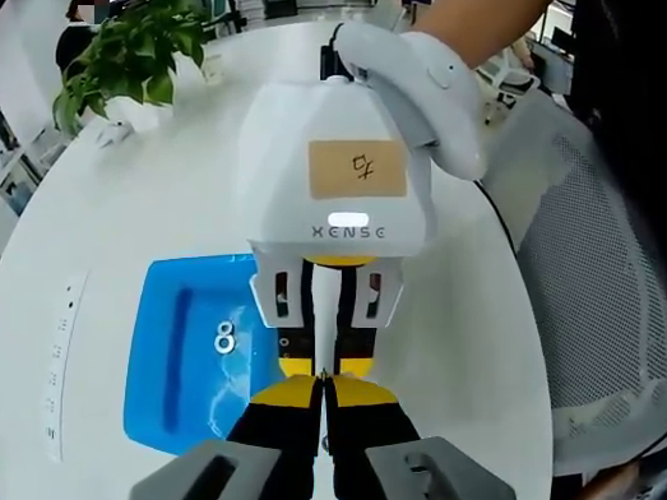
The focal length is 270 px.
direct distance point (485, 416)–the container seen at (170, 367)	29.4 centimeters
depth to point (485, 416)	17.7 centimeters
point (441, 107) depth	6.6 centimeters
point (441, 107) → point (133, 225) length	40.8 centimeters
